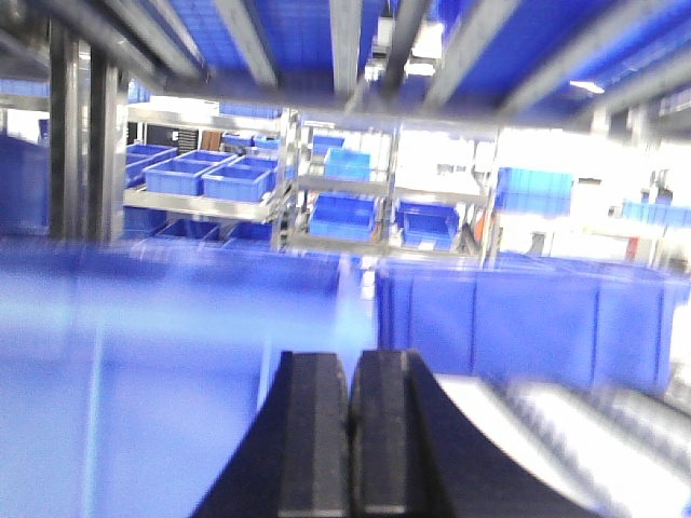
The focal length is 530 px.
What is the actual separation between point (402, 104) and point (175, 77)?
0.515 metres

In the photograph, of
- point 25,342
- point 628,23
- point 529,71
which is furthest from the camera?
point 529,71

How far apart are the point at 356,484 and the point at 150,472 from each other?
252 millimetres

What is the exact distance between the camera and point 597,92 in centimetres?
111.8

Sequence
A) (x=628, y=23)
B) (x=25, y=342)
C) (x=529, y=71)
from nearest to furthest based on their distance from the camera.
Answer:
(x=25, y=342)
(x=628, y=23)
(x=529, y=71)

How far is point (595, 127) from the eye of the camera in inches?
45.54

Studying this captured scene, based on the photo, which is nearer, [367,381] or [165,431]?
[367,381]

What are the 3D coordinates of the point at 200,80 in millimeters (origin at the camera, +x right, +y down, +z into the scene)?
(-324, -362, 1214)

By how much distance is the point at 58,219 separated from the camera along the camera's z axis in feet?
3.199

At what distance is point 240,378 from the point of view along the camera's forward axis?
27.5 centimetres

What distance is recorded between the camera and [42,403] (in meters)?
0.269

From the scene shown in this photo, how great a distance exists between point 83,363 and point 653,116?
103.4cm

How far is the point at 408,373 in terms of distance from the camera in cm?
10.6

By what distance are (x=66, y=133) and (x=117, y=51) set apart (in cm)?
17.1

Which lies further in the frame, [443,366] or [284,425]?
[443,366]

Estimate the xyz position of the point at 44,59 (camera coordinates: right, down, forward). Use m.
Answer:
(-0.606, -0.367, 1.099)

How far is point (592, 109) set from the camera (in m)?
1.183

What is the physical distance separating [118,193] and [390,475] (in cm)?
107.8

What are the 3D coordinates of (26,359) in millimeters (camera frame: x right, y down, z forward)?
(-152, 57, 260)

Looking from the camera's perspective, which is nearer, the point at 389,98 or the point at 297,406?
the point at 297,406

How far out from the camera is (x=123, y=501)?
29.3 centimetres

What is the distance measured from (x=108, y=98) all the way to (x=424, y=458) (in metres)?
1.085

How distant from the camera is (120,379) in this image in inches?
10.74
